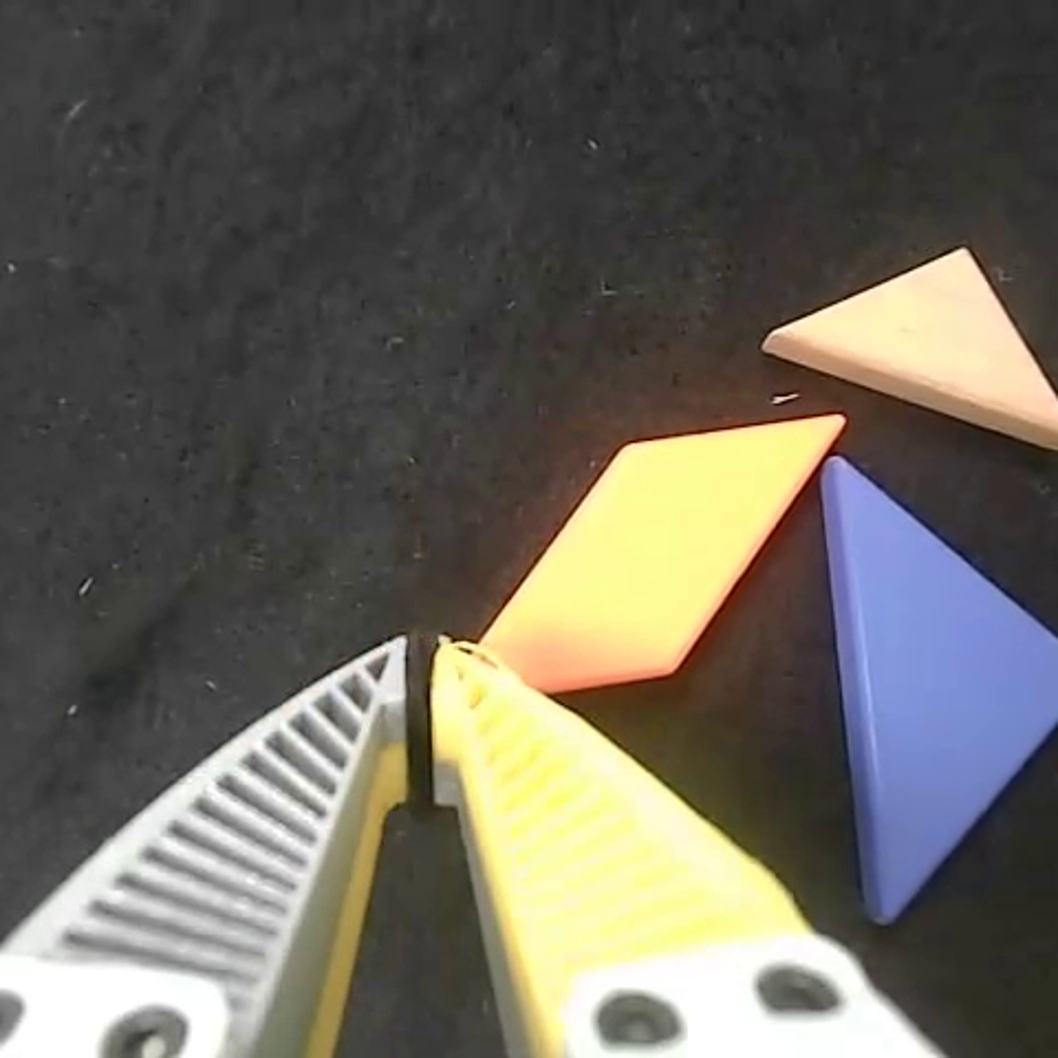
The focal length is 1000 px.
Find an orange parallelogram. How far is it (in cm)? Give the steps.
Location: (657, 554)
Edges: (596, 484), (733, 585)
Span in pixels = √((733 - 596)² + (585 - 484)²) = 170 px
Real span ≈ 2.4 cm
Distance from the camera = focal length · real span / span in pixels = 1000 · 2.4 / 170 = 14.1 cm
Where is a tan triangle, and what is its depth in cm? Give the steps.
Location: (935, 351)
Edges: (917, 403), (968, 251)
Span in pixels = √((968 - 917)² + (403 - 251)²) = 160 px
Real span ≈ 2.5 cm
Distance from the camera = focal length · real span / span in pixels = 1000 · 2.5 / 160 = 15.6 cm
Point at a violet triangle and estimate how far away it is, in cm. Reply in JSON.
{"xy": [924, 673], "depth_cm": 14.2}
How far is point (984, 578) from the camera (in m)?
0.145
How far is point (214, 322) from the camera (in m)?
0.168
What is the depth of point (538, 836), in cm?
9.6
